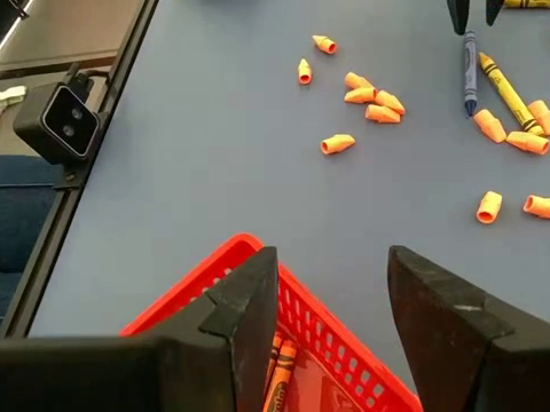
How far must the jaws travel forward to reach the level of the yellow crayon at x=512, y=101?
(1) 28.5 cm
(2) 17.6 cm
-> (2) 17.6 cm
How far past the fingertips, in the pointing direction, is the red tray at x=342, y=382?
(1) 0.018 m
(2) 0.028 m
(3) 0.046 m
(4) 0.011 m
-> (3) 0.046 m
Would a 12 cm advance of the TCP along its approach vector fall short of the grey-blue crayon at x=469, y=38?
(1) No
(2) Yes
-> (2) Yes
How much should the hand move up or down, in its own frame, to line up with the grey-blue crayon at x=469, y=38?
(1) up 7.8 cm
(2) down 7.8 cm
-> (1) up 7.8 cm
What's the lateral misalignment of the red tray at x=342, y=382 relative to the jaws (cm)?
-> Right 1.0 cm
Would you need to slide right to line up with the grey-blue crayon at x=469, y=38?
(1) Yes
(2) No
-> (1) Yes
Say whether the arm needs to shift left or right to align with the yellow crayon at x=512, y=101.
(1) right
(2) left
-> (1) right
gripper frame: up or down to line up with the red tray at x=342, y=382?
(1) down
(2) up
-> (1) down
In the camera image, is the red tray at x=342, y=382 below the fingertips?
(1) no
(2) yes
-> (2) yes
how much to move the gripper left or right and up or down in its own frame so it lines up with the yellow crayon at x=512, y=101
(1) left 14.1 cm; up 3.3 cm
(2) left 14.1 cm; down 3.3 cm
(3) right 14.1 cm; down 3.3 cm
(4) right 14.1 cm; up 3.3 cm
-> (4) right 14.1 cm; up 3.3 cm
